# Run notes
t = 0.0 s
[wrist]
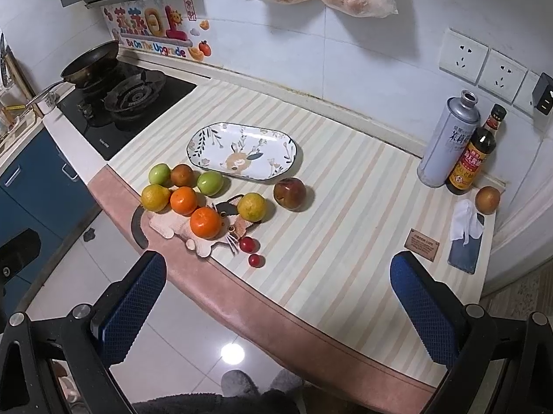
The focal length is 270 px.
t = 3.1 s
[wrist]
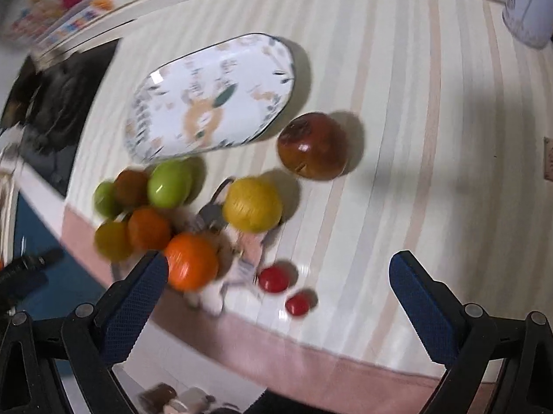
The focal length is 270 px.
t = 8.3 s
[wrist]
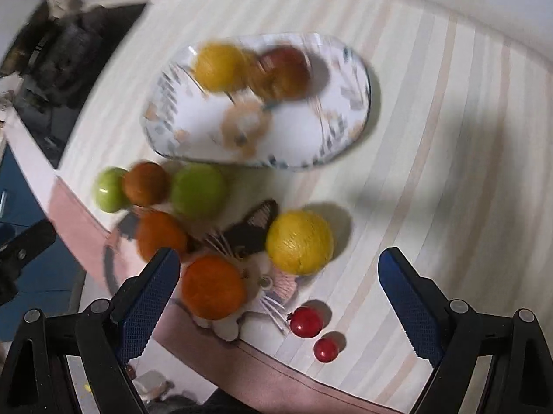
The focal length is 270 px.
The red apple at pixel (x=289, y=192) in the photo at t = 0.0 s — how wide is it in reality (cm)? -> 6.4cm
